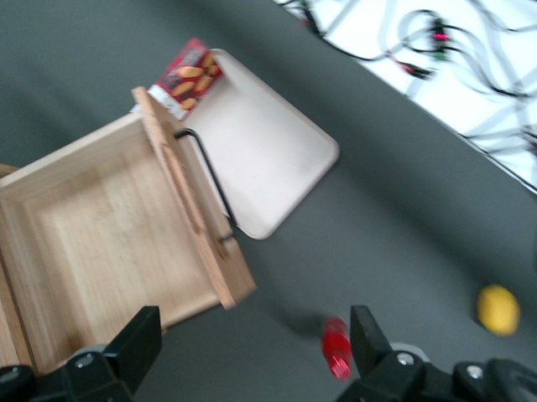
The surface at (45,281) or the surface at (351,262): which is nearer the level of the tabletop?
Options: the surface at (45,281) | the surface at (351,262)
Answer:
the surface at (351,262)
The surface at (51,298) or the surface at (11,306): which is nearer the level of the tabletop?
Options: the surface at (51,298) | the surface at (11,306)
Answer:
the surface at (51,298)
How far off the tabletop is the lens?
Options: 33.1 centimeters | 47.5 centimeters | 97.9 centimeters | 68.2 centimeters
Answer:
68.2 centimeters
